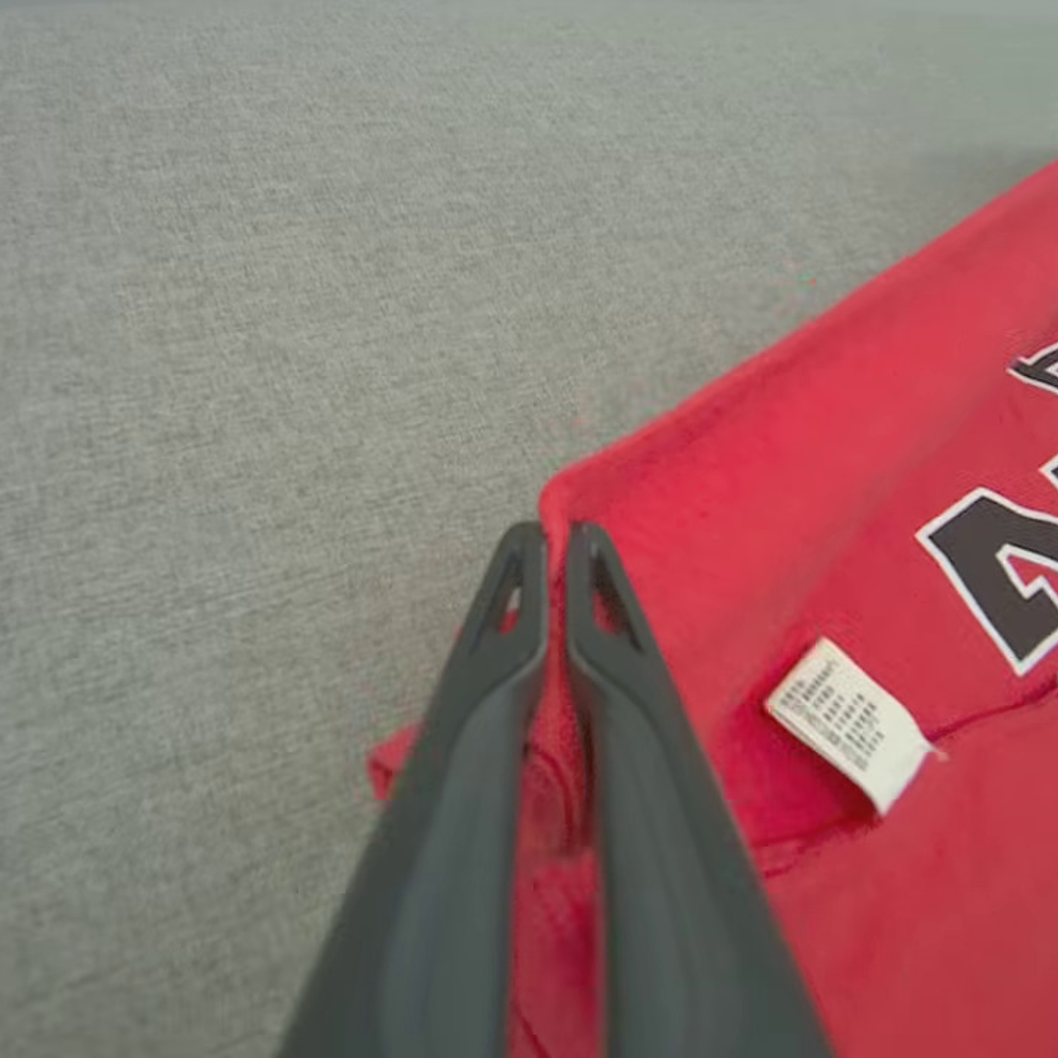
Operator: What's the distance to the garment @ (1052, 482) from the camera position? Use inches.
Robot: 8.3
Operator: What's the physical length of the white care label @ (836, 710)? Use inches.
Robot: 1.3
